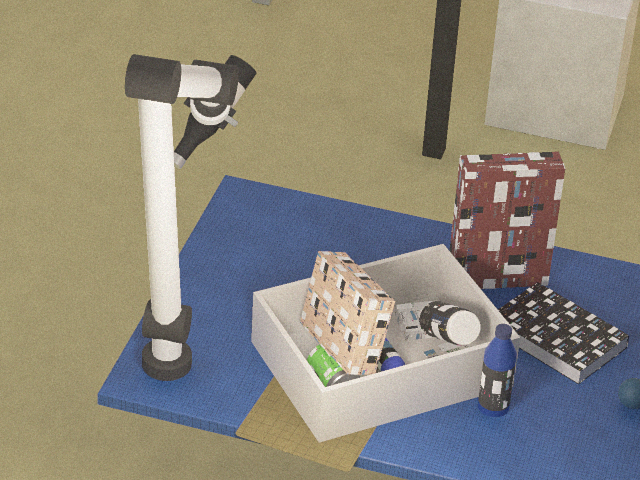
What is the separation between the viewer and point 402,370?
145.25 inches

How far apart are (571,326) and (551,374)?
118 millimetres

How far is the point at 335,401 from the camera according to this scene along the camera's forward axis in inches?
144.09

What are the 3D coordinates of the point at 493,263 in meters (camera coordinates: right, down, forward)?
(0.339, 0.046, 4.040)

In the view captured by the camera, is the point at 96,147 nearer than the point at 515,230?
No

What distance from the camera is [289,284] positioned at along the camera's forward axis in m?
3.866

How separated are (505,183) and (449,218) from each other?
55.90 inches

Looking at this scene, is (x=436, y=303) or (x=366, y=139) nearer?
(x=436, y=303)

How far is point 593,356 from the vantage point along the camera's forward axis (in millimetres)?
3881

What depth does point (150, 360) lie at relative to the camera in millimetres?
3806

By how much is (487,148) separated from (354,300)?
198.7cm

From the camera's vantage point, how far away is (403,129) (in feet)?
18.550

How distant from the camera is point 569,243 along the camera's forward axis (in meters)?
5.283

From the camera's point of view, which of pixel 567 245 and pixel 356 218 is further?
pixel 567 245

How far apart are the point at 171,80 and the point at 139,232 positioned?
194.9 cm

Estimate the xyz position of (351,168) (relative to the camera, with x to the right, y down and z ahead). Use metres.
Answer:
(0.084, -0.190, 5.497)

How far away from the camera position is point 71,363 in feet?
15.819
